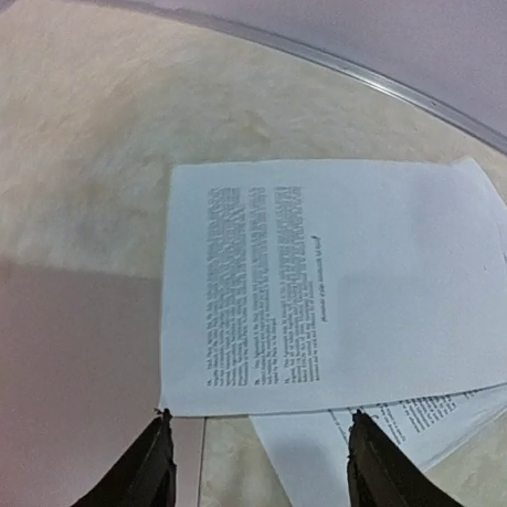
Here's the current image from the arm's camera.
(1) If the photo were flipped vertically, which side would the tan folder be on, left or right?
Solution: left
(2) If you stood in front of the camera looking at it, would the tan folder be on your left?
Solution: no
